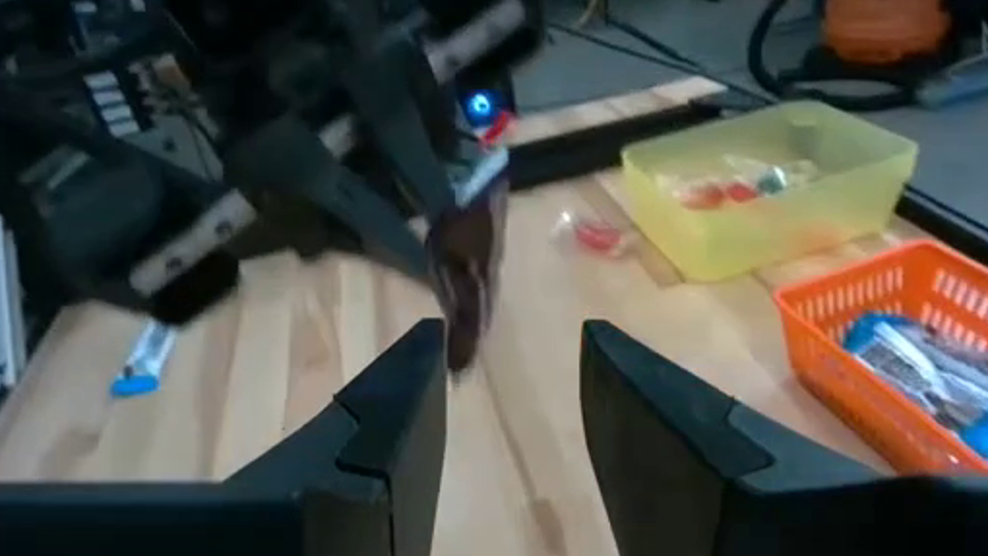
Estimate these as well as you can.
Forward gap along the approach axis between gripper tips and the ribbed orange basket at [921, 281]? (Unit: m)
0.252 meters
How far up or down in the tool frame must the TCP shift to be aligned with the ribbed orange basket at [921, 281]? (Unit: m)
down 0.096 meters
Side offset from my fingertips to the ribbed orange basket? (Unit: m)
right 0.262 meters
